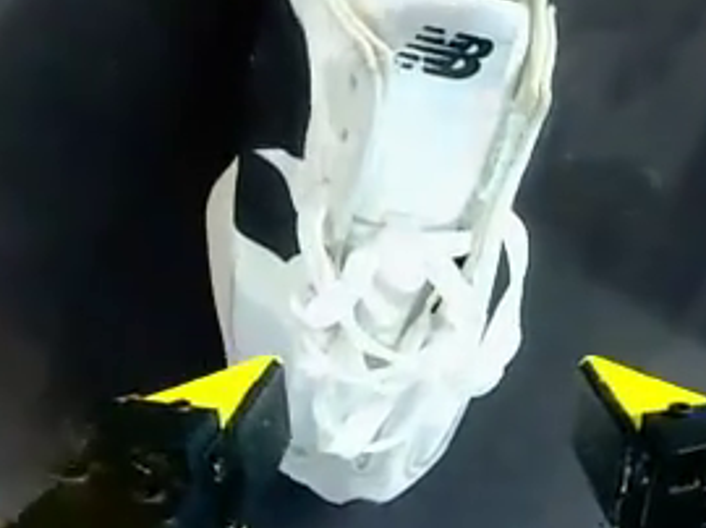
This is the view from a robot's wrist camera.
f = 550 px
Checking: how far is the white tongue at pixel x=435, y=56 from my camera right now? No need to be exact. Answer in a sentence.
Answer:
The white tongue at pixel x=435, y=56 sits about 11 cm away.
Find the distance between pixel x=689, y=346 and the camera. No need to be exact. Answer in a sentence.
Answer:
Its depth is about 29 cm.
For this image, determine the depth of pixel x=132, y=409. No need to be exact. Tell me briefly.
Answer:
Looks like 9 cm.
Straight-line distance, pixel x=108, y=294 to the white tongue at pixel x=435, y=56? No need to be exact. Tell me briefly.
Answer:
Close to 19 cm.
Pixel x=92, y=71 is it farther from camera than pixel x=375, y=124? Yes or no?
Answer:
Yes
